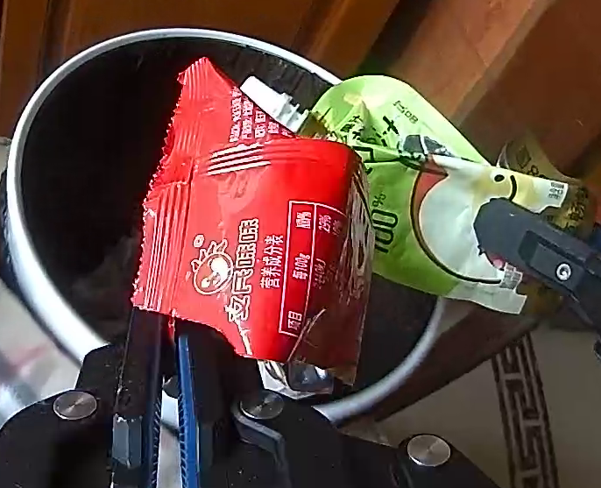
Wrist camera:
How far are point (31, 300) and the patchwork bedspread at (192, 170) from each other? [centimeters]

This photo doesn't show any patchwork bedspread.

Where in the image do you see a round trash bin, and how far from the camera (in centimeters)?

(48, 131), 21.0 cm

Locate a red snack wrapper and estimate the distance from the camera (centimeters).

(259, 254), 9.8 cm

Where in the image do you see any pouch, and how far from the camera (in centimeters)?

(434, 201), 18.5 cm

